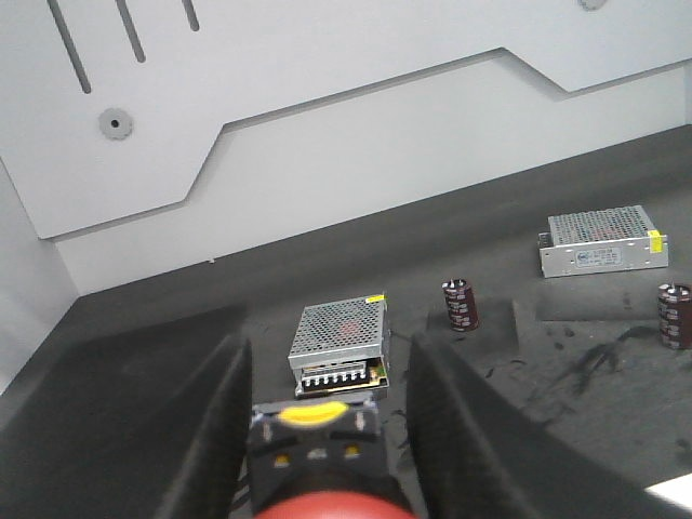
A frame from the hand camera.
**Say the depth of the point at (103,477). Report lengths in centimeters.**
6.7cm

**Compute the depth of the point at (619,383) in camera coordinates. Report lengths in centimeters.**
44.9cm

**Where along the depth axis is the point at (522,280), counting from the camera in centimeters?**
64.5cm

